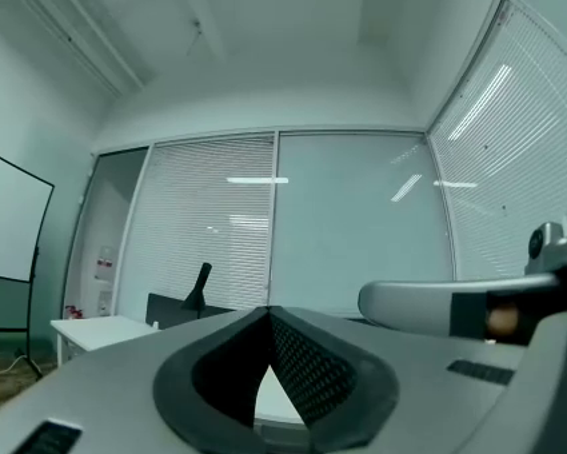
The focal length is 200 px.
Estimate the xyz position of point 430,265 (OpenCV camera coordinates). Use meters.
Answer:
(1.002, 0.271, 1.232)

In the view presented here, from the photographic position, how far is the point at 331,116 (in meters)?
1.53

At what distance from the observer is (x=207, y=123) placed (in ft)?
5.31

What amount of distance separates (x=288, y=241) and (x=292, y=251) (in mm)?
76

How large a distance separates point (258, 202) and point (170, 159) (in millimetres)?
955

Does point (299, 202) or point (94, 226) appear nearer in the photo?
point (299, 202)

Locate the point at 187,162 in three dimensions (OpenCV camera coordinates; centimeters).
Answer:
(-82.5, -55.5, 155.9)

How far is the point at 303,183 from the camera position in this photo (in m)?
1.43

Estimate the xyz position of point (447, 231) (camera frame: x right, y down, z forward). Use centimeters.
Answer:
(118.3, 5.3, 126.0)

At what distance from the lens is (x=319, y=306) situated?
1.24 metres

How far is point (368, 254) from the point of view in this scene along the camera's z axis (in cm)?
128.6

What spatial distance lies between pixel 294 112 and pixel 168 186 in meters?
1.25

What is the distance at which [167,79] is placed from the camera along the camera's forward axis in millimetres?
1885

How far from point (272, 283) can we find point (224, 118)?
146.5 cm

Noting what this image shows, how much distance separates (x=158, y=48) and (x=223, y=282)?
2.75m

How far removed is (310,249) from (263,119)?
1144 millimetres

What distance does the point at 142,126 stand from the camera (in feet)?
5.61

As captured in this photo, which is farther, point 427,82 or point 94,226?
point 94,226

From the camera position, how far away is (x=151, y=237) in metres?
1.41

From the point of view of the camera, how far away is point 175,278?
132.0cm

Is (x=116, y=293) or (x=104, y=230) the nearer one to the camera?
(x=116, y=293)
